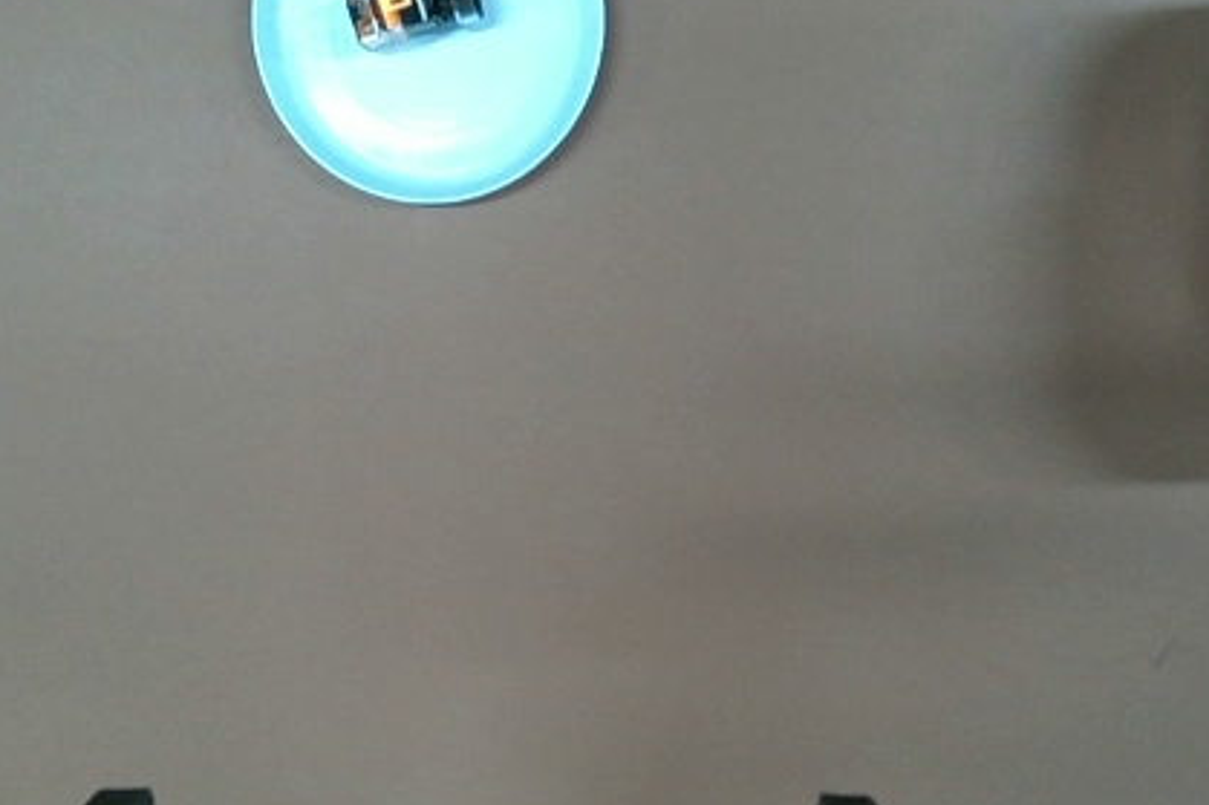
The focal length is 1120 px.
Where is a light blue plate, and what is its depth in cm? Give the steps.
Position in the image: (437, 119)
Edge pixels: (252, 20), (604, 20)
Span in the image = 604 − 252 = 352 px
True span ≈ 18.6 cm
Depth = focal length × true span / span in the image = 1120 × 18.6 / 352 = 59.2 cm
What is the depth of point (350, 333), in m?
0.631
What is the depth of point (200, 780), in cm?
68.1
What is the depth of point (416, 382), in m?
0.634
